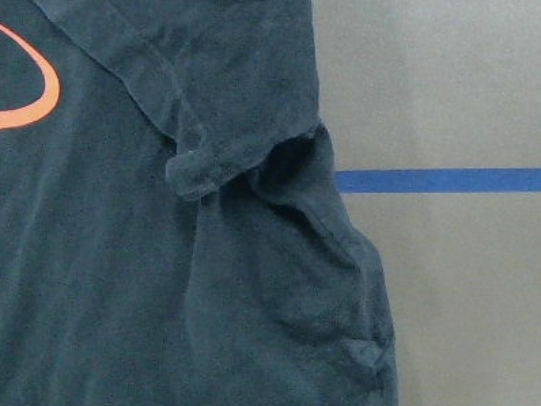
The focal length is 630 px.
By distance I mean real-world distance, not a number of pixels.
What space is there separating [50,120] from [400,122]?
6.16 inches

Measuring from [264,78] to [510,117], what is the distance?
0.340 ft

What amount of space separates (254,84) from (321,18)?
5.3 cm

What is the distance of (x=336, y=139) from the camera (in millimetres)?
268

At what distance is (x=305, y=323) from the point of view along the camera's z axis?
26.1 cm

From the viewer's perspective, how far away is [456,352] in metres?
0.256

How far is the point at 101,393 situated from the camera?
0.917ft

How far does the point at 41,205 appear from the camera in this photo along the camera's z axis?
11.45 inches

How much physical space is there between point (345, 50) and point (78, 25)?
0.121 m

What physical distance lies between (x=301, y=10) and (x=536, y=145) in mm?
111

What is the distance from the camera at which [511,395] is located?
0.824 ft

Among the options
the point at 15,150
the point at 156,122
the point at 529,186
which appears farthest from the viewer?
the point at 15,150

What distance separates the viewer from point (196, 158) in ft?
0.805

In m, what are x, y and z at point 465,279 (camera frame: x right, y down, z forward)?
(0.080, 0.032, 0.256)

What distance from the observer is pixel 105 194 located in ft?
0.931

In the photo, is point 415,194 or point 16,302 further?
point 16,302

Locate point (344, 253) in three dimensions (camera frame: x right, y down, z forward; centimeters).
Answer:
(2.9, 2.0, 24.4)

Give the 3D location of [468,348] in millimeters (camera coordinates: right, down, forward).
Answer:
(81, 60, 255)

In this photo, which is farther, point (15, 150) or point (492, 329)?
point (15, 150)

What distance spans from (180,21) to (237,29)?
0.029 meters

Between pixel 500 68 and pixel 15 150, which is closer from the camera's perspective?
pixel 500 68

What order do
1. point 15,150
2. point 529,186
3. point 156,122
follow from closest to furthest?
point 529,186 < point 156,122 < point 15,150

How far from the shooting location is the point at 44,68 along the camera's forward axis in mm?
295
